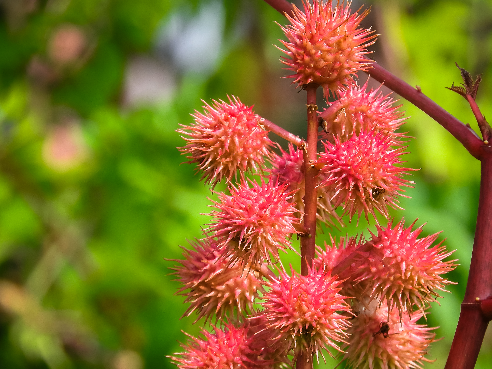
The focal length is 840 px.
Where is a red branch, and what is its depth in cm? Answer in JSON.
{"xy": [282, 132], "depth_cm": 22.3}
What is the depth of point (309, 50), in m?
0.212
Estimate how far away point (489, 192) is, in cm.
22.1
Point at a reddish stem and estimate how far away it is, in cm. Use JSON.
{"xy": [429, 109], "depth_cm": 22.6}
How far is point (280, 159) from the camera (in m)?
0.228
